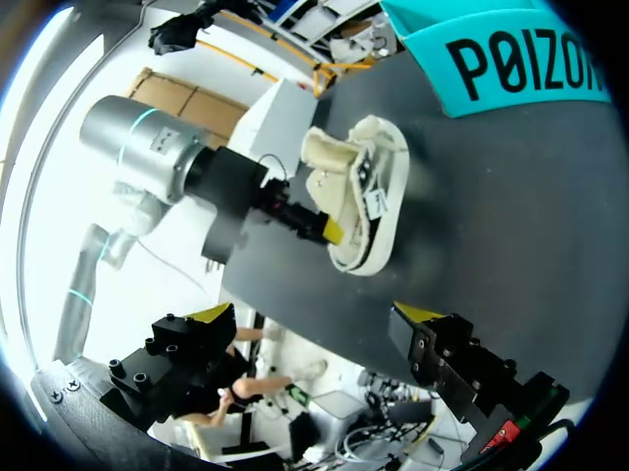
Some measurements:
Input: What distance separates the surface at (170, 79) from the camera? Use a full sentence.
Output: From the lens, the surface at (170, 79) is about 107.2 centimeters away.
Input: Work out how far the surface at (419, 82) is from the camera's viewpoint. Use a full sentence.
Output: The image puts the surface at (419, 82) at a depth of 29.4 centimeters.
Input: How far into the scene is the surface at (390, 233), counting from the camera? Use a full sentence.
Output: The surface at (390, 233) appears at a camera distance of 27.3 centimeters.
